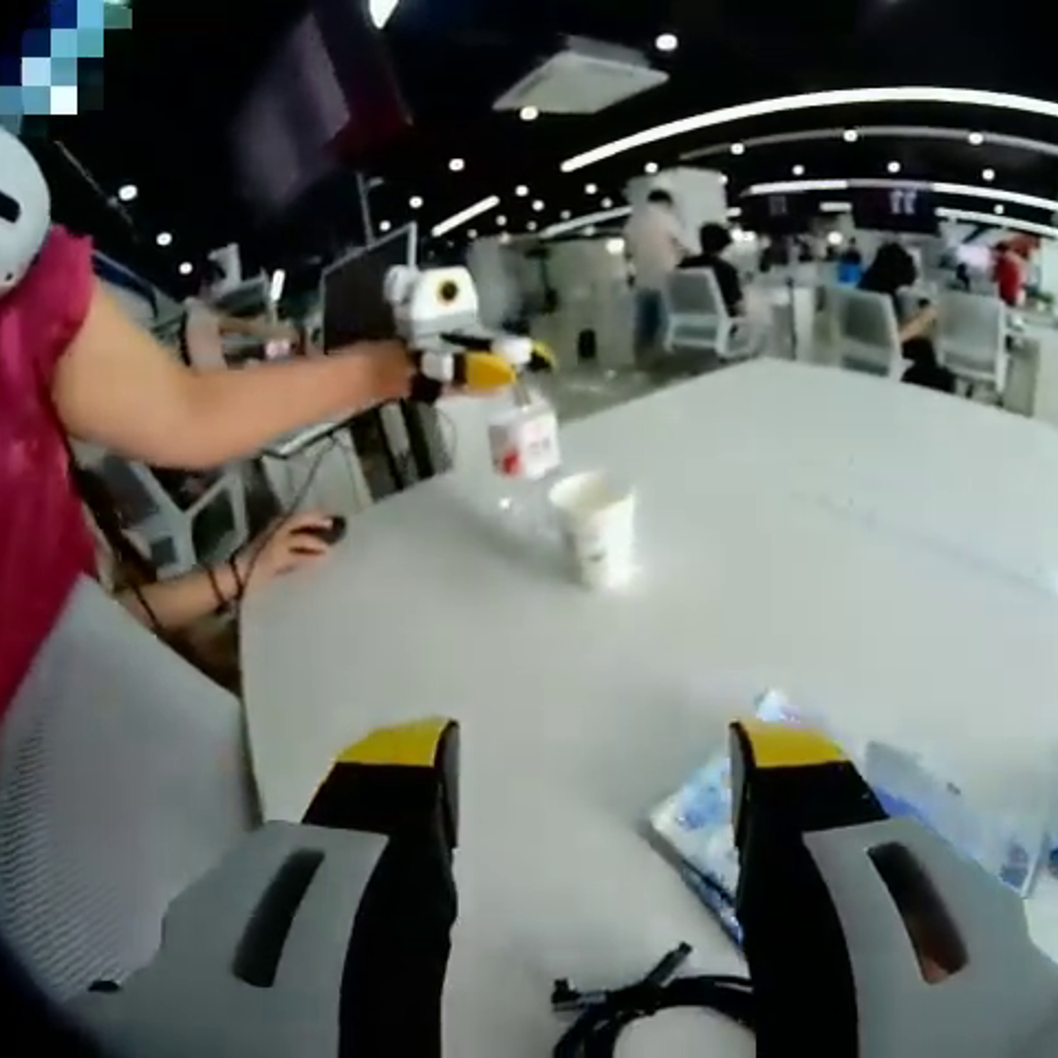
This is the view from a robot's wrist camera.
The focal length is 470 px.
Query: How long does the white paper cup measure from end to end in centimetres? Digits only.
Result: 9.7
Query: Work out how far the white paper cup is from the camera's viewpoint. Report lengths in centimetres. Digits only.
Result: 39.3
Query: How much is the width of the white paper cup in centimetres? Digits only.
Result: 5.8
